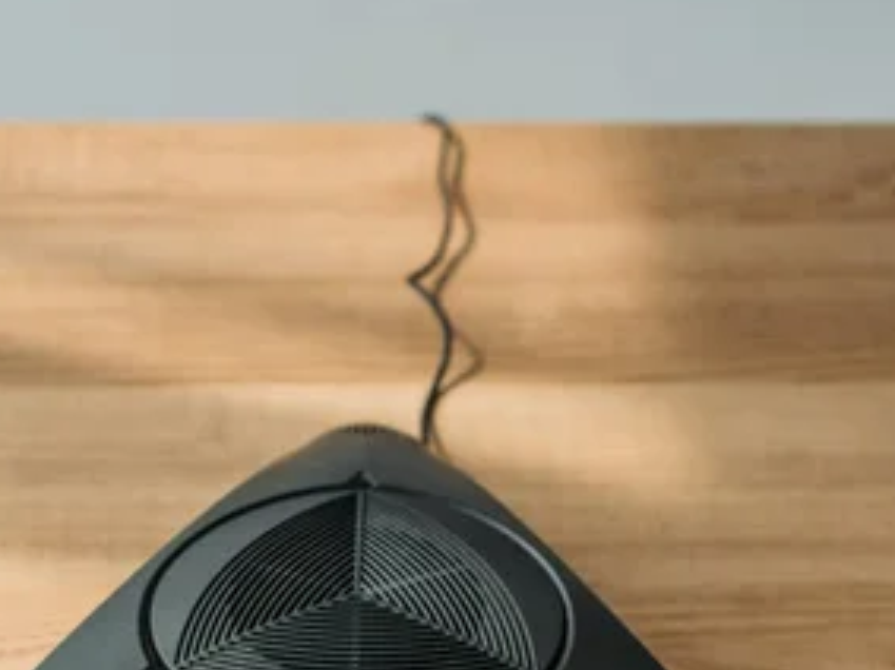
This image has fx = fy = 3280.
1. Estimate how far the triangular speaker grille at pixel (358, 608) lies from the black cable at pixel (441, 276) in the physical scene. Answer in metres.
~0.35 meters
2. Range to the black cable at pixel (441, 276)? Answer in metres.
~1.54 meters
